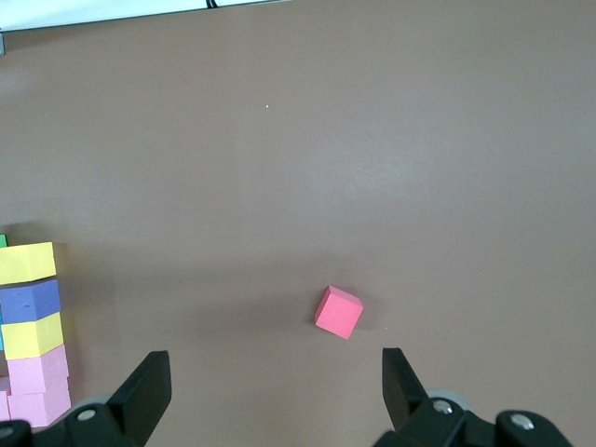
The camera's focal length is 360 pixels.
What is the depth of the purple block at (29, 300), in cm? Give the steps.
Real size ~ 6.0 cm
Endpoints: (27, 285), (32, 320)
Size in the image = sqrt((32 - 27)**2 + (320 - 285)**2) = 35 px
Distance from the camera = focal length * real size / size in the image = 360 * 6.0 / 35 = 61.7 cm
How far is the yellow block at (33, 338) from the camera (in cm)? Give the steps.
Real size ~ 6.0 cm
Endpoints: (29, 322), (37, 355)
Size in the image = sqrt((37 - 29)**2 + (355 - 322)**2) = 34 px
Distance from the camera = focal length * real size / size in the image = 360 * 6.0 / 34 = 63.5 cm
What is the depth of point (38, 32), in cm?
64.4
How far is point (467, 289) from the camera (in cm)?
63.3
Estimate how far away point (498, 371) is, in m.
0.637
